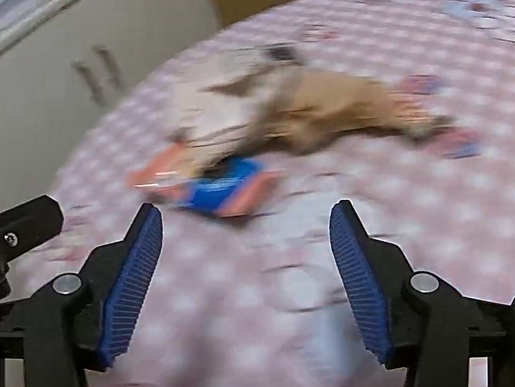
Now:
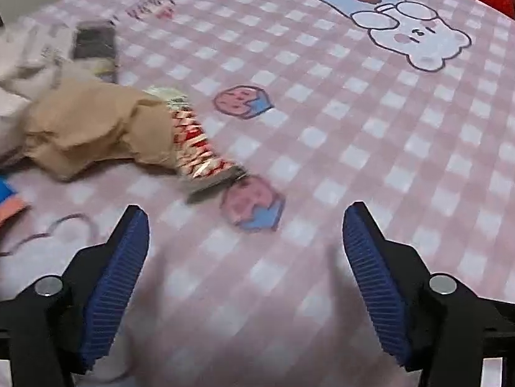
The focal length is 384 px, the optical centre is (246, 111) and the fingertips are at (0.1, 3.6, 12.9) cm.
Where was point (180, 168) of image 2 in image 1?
[400, 126]
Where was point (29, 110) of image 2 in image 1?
[285, 95]
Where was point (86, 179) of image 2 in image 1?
[322, 149]
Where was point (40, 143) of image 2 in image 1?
[294, 121]
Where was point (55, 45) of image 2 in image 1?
[255, 60]
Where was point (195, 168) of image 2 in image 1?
[416, 121]
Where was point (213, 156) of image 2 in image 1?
[424, 113]
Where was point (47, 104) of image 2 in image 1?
[307, 85]
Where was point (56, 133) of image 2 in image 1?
[312, 109]
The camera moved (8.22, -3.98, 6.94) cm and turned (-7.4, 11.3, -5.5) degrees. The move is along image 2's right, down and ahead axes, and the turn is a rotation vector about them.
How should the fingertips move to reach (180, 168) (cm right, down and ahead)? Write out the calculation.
Match in image 1: (400, 126)
Lens distortion: too large to triangulate
Estimated depth ≈ 16.6 cm
Right of the camera = (x − centre x) × depth ÷ focal length = (180 − 246) × 16.6 ÷ 384 = -2.9 cm
Down from the camera = (y − centre y) × depth ÷ focal length = (168 − 111) × 16.6 ÷ 384 = 2.5 cm
Offset = (right, down, depth) − fingertips = (-2.9, 2.5, 16.6) − (0.1, 3.6, 12.9) = (-3.0, -1.1, 3.7) cm
If I closed now, would that point be between the fingertips? no
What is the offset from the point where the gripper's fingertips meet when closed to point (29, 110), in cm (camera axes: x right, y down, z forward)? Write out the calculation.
Match in image 1: (285, 95)
Lens distortion: too large to triangulate
Estimated depth ≈ 17.1 cm
Right of the camera ≈ -10.9 cm
Down from the camera ≈ 0.0 cm
Offset = (right, down, depth) − fingertips = (-10.9, 0.0, 17.1) − (0.1, 3.6, 12.9) = (-11.0, -3.6, 4.2) cm
If I closed now, would that point be between the fingertips? no
